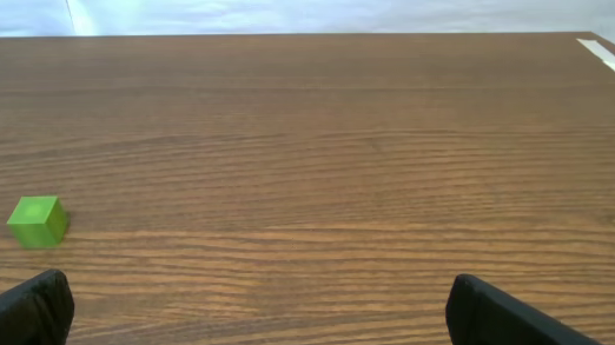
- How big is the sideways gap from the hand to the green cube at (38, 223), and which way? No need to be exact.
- Left 6 inches.
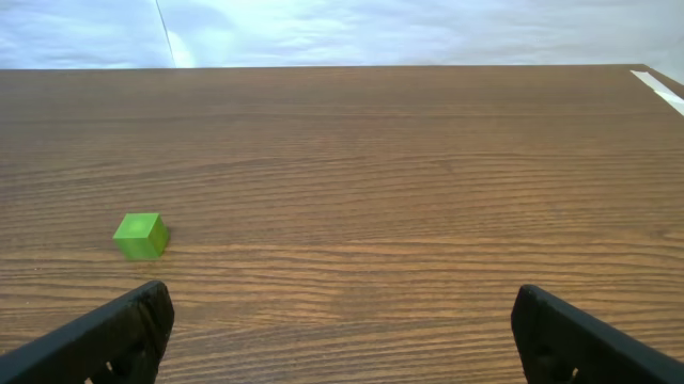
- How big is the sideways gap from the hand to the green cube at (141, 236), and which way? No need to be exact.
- Left 6 inches.
